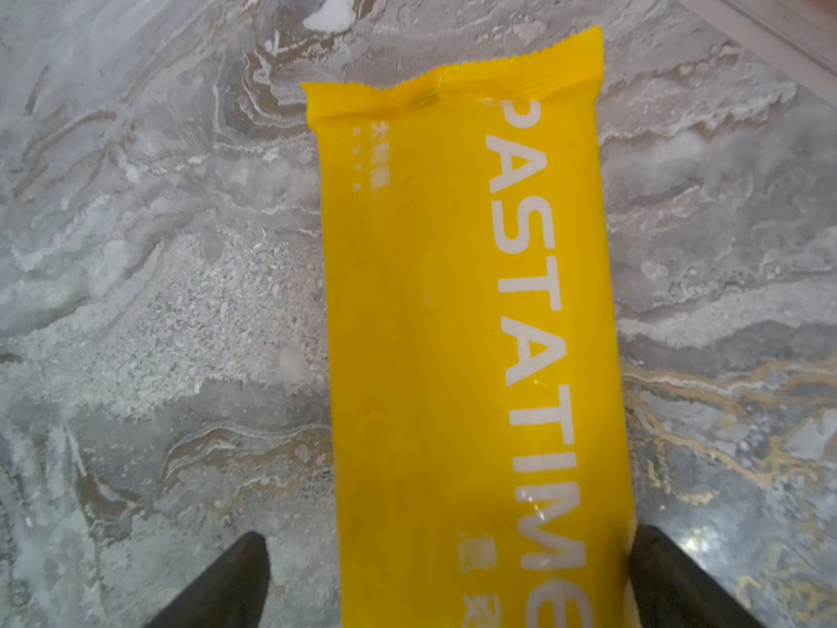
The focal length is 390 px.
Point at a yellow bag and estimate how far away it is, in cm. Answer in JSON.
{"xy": [484, 468], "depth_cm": 9.5}
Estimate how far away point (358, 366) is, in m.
0.112
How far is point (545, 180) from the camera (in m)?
0.103
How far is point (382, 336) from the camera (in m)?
0.110
